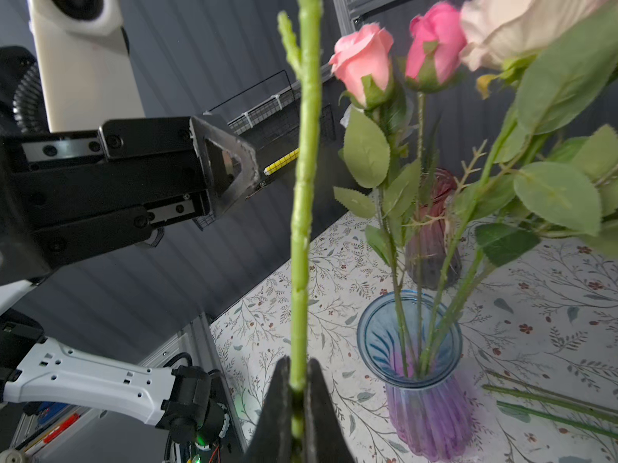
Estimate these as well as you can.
Q: Which is closer: pixel (412, 424), pixel (128, 441)?
A: pixel (412, 424)
Q: Which is closer: pixel (68, 110), pixel (218, 380)?
A: pixel (68, 110)
Q: Which is closer: pixel (380, 277), pixel (147, 134)?
A: pixel (147, 134)
Q: I need to know: is pixel (160, 444) over 30 centimetres from the camera?
A: yes
Q: Now find how far pixel (128, 441) is from pixel (218, 380).
A: 22 centimetres
Q: What is the Euclidean distance between pixel (160, 444) and pixel (412, 424)?
A: 50 centimetres
